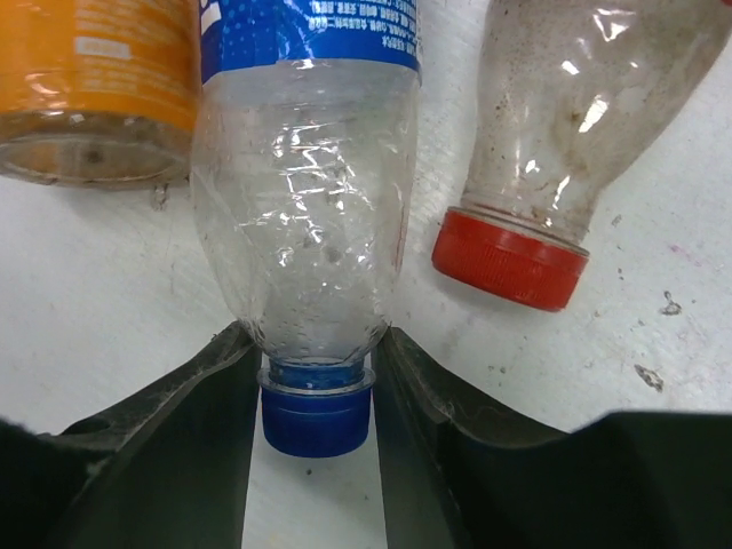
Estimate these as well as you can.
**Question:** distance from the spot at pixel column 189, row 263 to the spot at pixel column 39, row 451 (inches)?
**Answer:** They're about 5.4 in apart.

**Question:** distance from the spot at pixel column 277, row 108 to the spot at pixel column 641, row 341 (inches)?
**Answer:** They're about 5.4 in apart.

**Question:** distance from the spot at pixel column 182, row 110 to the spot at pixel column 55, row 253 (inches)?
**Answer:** They're about 3.4 in apart.

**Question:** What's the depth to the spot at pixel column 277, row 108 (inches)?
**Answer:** About 4.2 in.

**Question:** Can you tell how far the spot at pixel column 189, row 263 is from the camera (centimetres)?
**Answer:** 16.7 cm.

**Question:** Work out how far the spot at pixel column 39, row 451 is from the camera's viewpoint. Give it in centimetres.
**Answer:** I'd estimate 3.6 cm.

